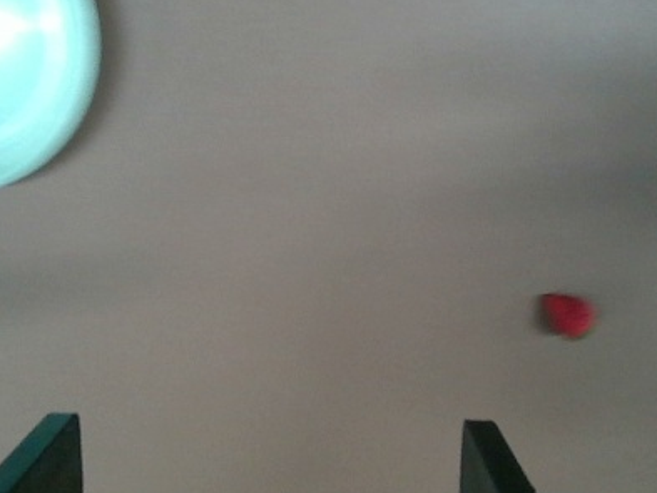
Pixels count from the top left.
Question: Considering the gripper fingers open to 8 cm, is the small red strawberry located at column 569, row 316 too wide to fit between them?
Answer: No.

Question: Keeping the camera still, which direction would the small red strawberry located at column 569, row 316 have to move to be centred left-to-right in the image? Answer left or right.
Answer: left

